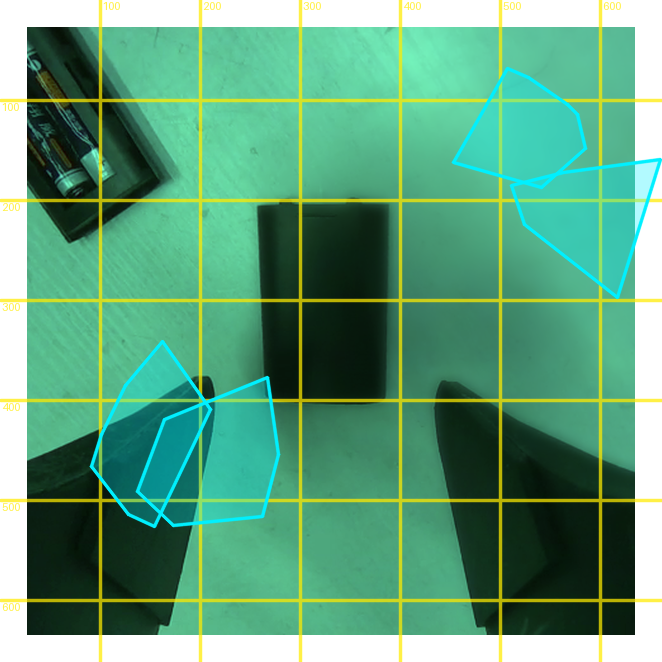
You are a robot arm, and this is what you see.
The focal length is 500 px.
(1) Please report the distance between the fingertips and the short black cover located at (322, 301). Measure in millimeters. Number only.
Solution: 27
